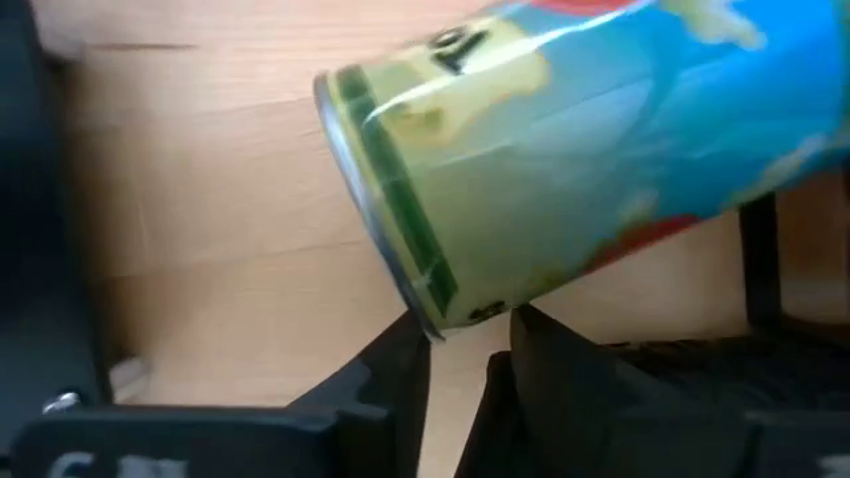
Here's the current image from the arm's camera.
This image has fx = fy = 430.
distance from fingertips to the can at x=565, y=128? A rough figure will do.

Around 6 centimetres to the can at x=565, y=128.

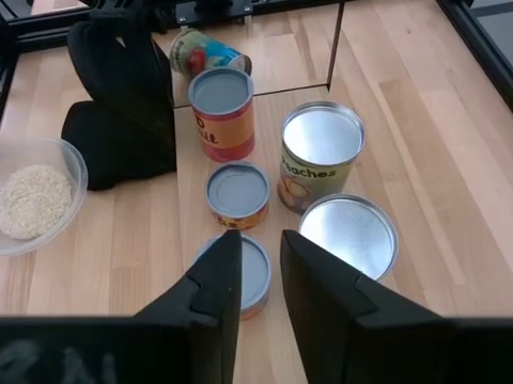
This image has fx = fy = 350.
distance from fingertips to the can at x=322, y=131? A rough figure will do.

Around 21 centimetres to the can at x=322, y=131.

